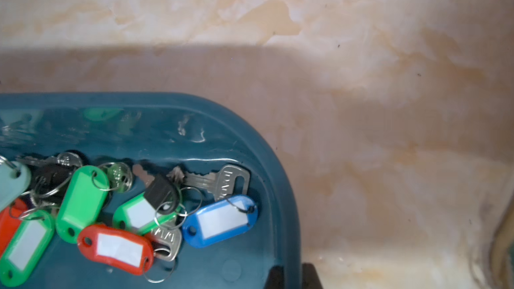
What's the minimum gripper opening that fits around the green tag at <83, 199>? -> 2.3 cm
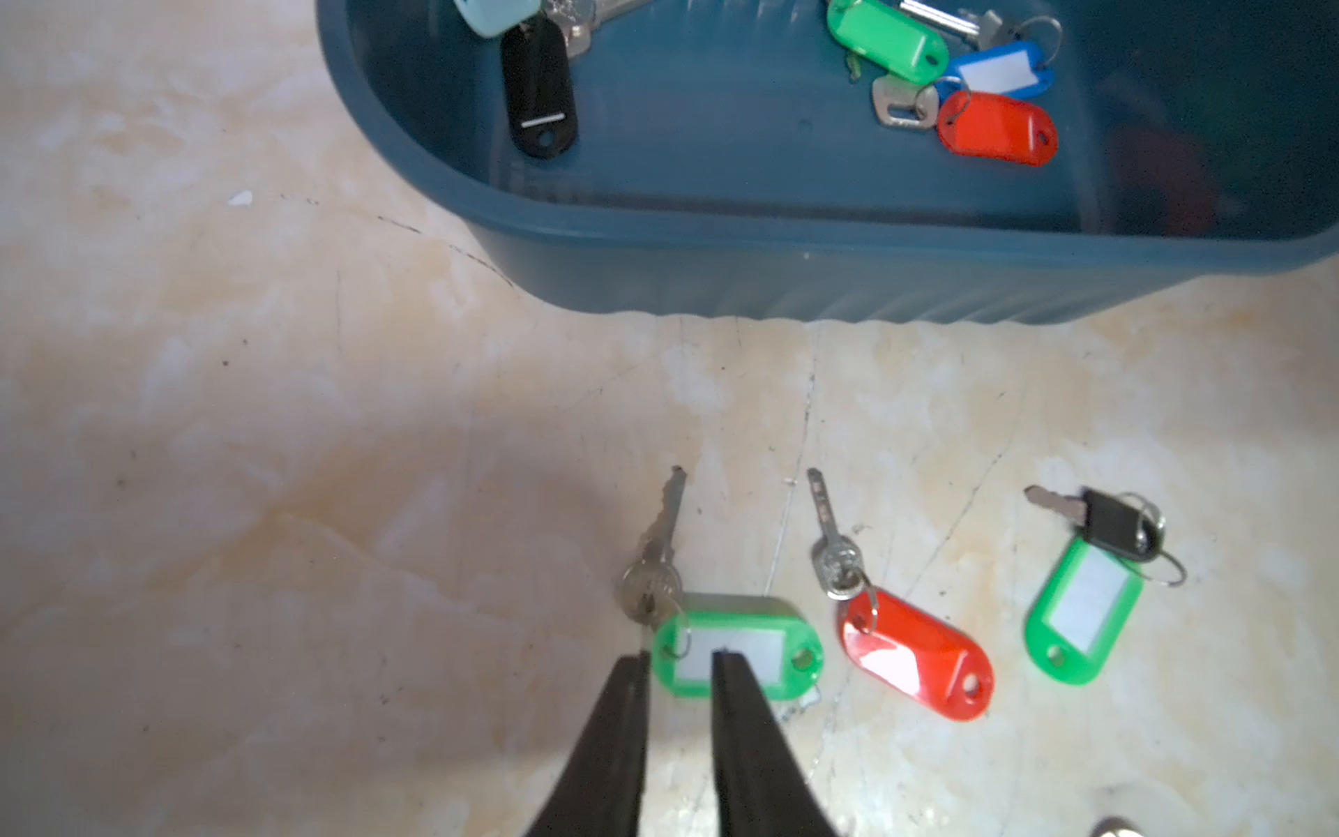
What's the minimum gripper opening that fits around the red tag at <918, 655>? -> 2.2 cm
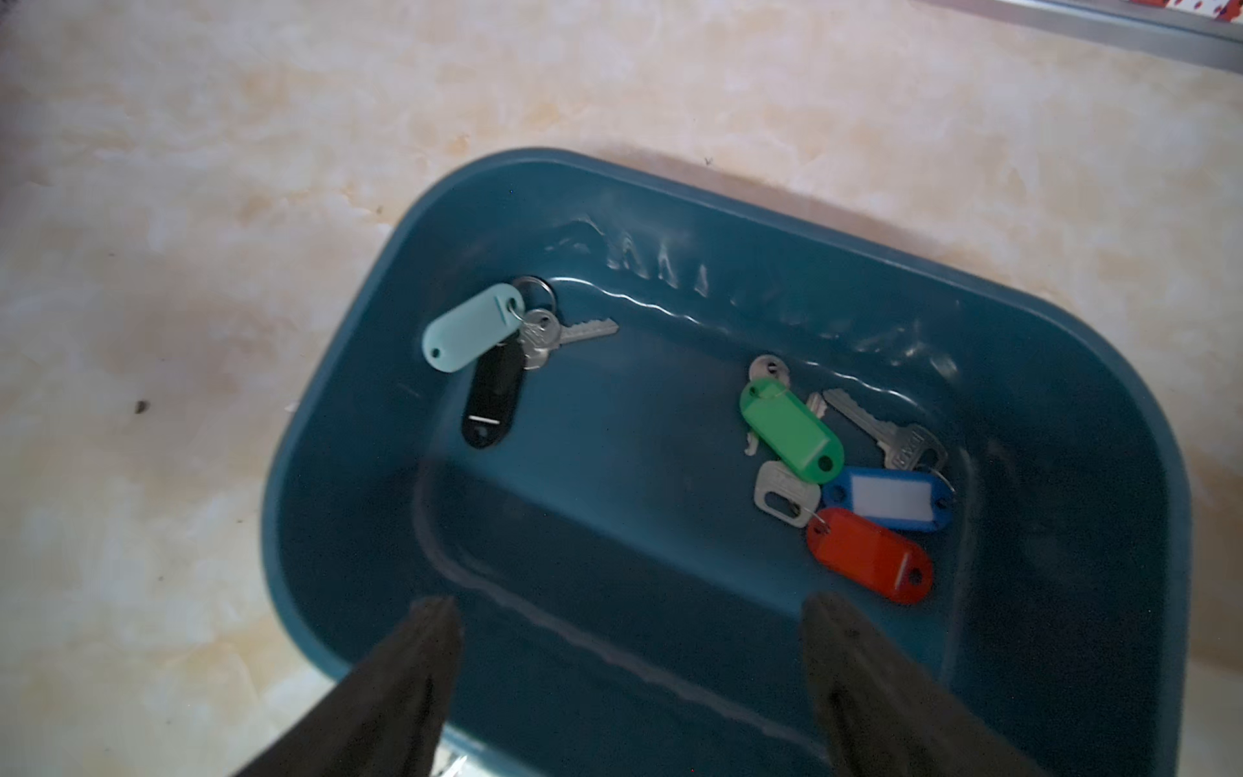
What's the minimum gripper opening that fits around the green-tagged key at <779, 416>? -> 2.2 cm
